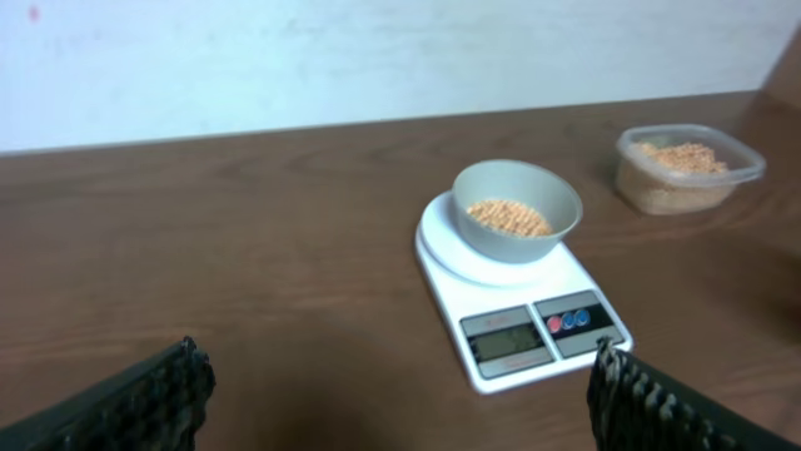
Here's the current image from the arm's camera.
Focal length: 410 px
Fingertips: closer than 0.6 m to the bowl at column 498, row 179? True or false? True
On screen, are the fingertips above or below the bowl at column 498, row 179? Below
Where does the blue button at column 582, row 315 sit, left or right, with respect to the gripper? Right
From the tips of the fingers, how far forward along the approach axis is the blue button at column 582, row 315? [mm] 220 mm
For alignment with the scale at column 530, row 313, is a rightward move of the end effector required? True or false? True
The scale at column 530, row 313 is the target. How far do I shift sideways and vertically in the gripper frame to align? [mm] Right by 112 mm, down by 155 mm
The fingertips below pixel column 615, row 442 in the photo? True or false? False
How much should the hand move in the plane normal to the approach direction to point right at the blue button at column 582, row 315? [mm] Right by 161 mm, down by 159 mm
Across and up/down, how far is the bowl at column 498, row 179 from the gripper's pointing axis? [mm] Right by 100 mm, down by 72 mm
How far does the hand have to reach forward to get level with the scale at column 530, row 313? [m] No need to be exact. 0.22 m
